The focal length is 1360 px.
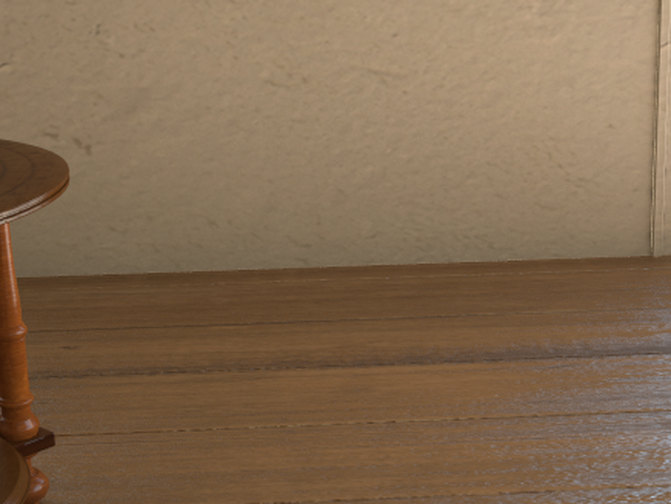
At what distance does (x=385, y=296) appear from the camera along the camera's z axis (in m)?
5.42

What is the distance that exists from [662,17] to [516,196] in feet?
3.15

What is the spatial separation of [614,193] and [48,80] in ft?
7.92

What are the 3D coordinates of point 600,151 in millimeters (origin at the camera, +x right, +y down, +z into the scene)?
(1128, -425, 5746)

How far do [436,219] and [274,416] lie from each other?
1786 millimetres

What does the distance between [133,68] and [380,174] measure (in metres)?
1.11

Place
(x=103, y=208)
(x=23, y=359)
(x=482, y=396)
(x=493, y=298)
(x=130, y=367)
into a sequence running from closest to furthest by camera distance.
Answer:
(x=23, y=359) → (x=482, y=396) → (x=130, y=367) → (x=493, y=298) → (x=103, y=208)

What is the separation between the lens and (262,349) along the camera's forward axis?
192 inches

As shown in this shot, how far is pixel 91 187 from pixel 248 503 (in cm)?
239

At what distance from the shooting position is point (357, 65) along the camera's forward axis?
18.5ft

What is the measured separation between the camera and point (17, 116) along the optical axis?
18.5ft

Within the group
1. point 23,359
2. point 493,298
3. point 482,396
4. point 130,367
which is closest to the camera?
point 23,359

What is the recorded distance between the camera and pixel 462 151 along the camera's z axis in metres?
5.73

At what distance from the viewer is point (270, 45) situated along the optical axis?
5.59 meters

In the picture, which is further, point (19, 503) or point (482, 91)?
point (482, 91)

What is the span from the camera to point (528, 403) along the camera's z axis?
431 centimetres

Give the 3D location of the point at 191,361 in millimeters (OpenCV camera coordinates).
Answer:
(-497, 379, 4771)

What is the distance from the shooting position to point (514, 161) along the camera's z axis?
5749 millimetres

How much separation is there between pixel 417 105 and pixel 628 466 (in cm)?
225

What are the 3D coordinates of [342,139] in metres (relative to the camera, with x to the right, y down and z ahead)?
(0.03, -0.47, 5.71)

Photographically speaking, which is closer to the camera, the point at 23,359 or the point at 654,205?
the point at 23,359

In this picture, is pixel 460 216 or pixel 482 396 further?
pixel 460 216

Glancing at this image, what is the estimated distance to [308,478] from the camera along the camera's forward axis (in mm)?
3838
